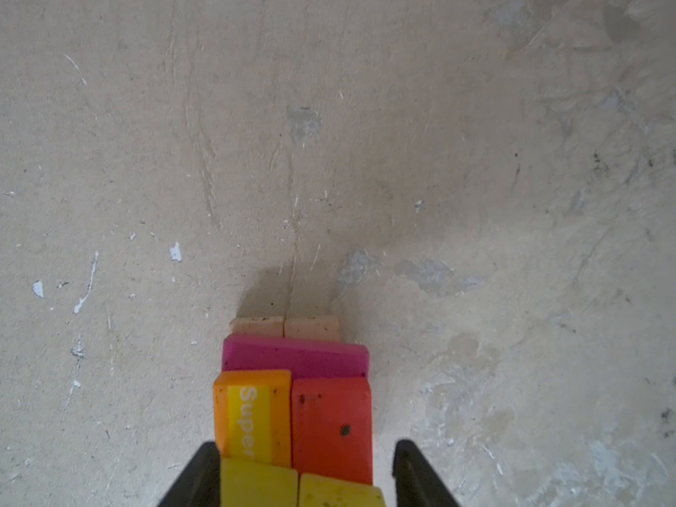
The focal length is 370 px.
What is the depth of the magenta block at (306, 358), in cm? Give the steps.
Actual size ≈ 5.9 cm
Edge pixels: (223, 352), (369, 364)
Size in pixels = √((369 − 223)² + (364 − 352)²) = 146 px
Depth = focal length × actual size ÷ size in pixels = 370 × 5.9 ÷ 146 = 15.0 cm
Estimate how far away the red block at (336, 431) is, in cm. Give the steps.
Actual size ≈ 2.9 cm
Edge pixels: (291, 432), (371, 431)
Size in pixels = √((371 − 291)² + (432 − 431)²) = 80 px
Depth = focal length × actual size ÷ size in pixels = 370 × 2.9 ÷ 80 = 13.4 cm
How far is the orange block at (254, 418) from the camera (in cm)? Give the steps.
Actual size ≈ 2.8 cm
Edge pixels: (214, 418), (290, 418)
Size in pixels = 290 − 214 = 76 px
Depth = focal length × actual size ÷ size in pixels = 370 × 2.8 ÷ 76 = 13.6 cm
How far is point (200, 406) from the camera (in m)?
0.18
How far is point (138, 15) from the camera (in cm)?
18.4
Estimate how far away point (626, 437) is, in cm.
17.5
